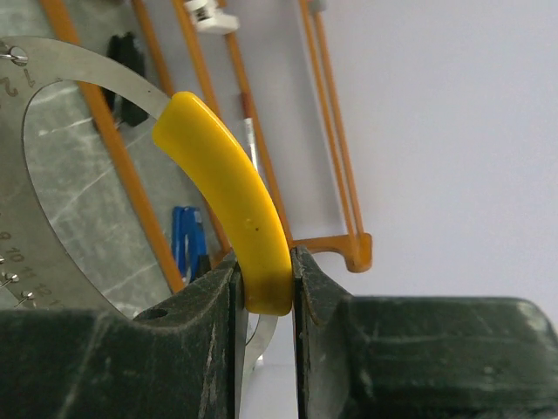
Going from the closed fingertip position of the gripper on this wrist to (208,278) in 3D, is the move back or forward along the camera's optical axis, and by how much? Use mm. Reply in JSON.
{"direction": "back", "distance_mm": 48}

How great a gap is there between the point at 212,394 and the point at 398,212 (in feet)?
1.857

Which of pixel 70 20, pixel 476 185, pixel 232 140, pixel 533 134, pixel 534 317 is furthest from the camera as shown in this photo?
pixel 476 185

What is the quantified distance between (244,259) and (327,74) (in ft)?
1.504

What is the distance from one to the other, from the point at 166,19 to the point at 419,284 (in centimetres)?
64.4

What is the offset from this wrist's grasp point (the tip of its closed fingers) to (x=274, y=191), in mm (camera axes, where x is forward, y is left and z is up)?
(462, 17, 44)

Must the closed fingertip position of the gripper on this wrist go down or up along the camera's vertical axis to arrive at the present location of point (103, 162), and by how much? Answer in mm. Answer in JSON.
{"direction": "up", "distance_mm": 76}

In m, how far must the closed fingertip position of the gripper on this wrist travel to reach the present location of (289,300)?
0.033

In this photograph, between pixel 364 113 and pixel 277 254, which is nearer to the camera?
pixel 277 254

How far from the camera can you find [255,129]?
0.564m

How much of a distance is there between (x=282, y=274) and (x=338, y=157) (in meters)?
0.465

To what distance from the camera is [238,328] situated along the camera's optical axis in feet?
0.375

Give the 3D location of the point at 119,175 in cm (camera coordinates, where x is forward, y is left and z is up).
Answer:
(47.5, 23.2, 4.3)

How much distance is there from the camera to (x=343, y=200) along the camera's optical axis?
574mm

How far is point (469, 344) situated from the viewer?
0.031 meters

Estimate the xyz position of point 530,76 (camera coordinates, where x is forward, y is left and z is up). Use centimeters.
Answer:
(46.6, -33.7, 17.9)

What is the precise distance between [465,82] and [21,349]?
571 millimetres

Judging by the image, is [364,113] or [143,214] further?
[364,113]

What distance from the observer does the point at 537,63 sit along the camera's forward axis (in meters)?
0.458

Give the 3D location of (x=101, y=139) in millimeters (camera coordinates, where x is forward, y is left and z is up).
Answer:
(456, 246, 91)

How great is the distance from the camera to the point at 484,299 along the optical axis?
0.114ft

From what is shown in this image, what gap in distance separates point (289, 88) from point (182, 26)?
200mm

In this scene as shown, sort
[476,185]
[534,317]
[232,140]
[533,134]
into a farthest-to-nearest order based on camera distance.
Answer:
[476,185] > [533,134] > [232,140] > [534,317]

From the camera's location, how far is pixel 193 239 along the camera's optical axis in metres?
0.556

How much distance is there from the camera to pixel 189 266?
55.7cm

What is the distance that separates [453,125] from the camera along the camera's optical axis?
516 millimetres

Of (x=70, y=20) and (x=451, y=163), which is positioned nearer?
(x=70, y=20)
